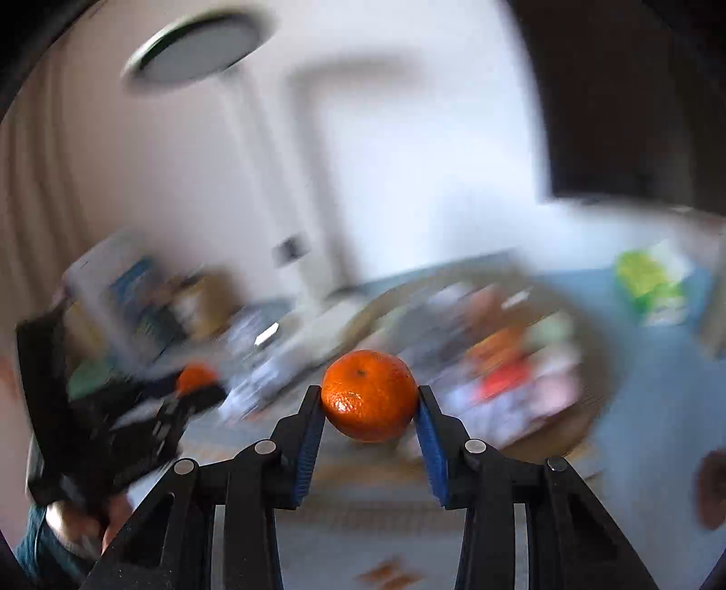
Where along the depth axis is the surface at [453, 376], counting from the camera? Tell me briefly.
The distance between the lens and the surface at [453, 376] is 0.244 metres.
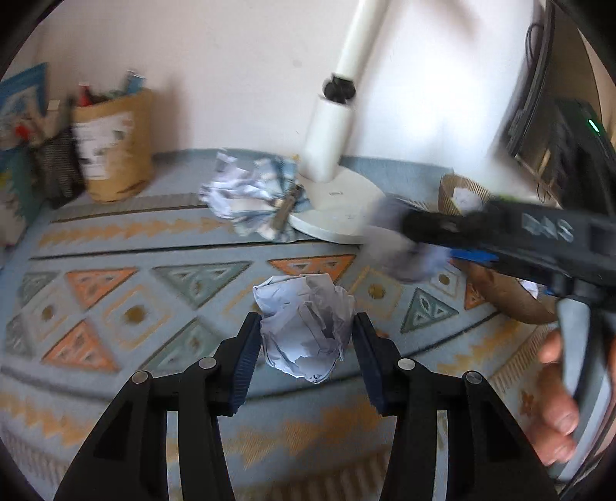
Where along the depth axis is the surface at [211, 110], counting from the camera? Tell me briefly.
The distance between the lens and the surface at [211, 110] is 0.259 metres.
